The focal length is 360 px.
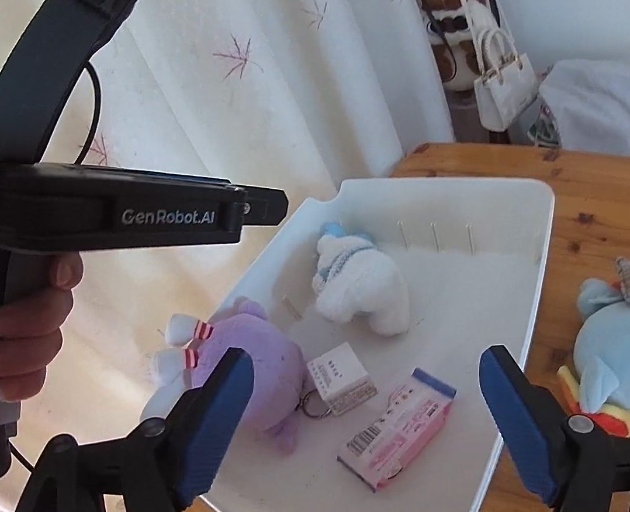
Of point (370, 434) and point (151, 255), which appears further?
point (151, 255)

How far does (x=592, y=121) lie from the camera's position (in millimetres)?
546

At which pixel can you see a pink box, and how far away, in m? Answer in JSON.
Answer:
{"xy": [398, 428], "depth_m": 0.225}

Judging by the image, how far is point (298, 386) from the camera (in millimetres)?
284

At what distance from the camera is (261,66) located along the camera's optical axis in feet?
1.150

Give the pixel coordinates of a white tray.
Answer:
(532, 311)

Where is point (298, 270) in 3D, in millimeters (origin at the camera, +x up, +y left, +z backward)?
(-14, 17, -363)

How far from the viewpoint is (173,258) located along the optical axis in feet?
1.120

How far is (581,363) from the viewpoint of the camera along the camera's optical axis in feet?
0.557

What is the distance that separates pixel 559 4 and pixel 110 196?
1134 millimetres

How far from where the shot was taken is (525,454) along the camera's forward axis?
6.7 cm

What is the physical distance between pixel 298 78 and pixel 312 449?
40.5 cm

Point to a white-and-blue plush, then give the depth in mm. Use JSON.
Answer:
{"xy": [360, 287], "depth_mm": 276}

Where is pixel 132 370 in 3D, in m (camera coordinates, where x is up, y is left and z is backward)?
(-0.116, 0.191, -0.323)

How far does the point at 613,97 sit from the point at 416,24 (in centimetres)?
48.5

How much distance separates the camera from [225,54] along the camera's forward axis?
318 mm

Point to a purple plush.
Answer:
(258,363)

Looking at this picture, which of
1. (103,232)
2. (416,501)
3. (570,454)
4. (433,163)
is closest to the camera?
(570,454)

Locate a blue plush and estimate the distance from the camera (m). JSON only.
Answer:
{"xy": [620, 357], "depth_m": 0.141}

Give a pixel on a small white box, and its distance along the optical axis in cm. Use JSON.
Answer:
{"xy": [342, 378], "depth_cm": 26.0}

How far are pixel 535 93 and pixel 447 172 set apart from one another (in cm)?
49.1

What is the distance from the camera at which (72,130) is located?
0.248 m

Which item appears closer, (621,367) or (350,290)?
(621,367)
